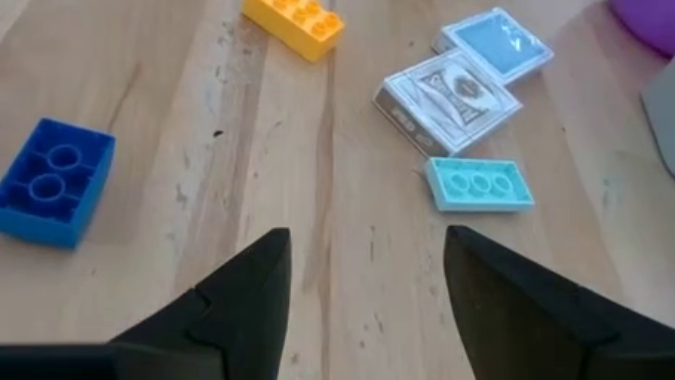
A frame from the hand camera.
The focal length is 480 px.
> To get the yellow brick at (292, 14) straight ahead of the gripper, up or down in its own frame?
up
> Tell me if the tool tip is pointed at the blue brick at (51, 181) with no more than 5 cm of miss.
no
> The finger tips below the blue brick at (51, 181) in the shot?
yes
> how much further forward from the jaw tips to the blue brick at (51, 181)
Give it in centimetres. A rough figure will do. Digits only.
8
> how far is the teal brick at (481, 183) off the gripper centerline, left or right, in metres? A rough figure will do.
right 0.09
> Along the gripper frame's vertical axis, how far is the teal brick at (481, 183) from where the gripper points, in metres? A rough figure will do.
down 0.06
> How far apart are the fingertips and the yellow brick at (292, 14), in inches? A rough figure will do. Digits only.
9
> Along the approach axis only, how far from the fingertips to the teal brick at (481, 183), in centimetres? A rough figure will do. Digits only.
17
